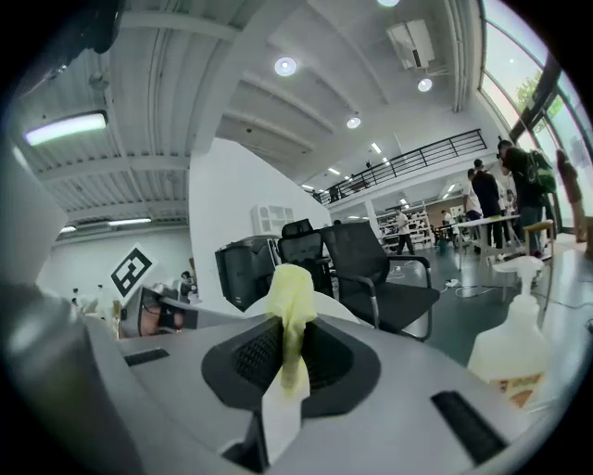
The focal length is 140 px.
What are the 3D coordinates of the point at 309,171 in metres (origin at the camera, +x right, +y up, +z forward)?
(0.672, 3.634, 6.601)

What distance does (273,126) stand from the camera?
4.649 metres

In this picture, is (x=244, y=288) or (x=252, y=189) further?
(x=252, y=189)

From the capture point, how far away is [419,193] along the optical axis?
443.3cm

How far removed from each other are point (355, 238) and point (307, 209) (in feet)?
9.967

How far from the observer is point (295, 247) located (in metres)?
1.476

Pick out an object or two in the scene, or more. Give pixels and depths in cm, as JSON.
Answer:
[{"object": "yellow cloth", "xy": [291, 298], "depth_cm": 10.0}]

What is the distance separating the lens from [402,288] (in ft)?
2.583

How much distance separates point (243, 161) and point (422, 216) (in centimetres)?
584.4

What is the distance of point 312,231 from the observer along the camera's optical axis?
140.8cm

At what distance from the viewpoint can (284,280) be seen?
0.109 m

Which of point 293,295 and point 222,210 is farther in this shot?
point 222,210

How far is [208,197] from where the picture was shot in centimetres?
156.4

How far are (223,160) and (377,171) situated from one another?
546.8 cm

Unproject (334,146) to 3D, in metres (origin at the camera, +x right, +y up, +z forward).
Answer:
(1.704, 4.421, 5.529)

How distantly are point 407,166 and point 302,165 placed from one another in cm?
486.6

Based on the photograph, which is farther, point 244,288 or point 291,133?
point 291,133

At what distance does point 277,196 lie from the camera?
3.290 meters
